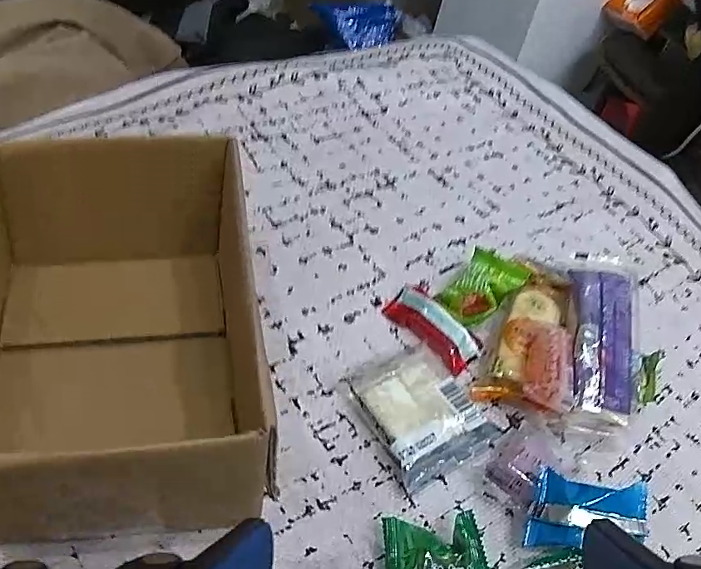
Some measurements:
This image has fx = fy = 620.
Is the cloth-covered table located at (405, 159) nearer the camera than point (344, 69) is?
=> yep
Find a purple pack and give the pixel.
=> (604, 342)
Where in the image can you see the empty cardboard box?
=> (89, 334)
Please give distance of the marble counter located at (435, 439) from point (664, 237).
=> not found
Give me the range from the camera to point (628, 175).
=> 22.4 inches
Tell me the distance from the viewpoint to point (570, 24).
=> 40.7 inches
Give a pixel on the white cracker pack, and its distance along the optical axis in inches.
=> (422, 417), 13.5 inches
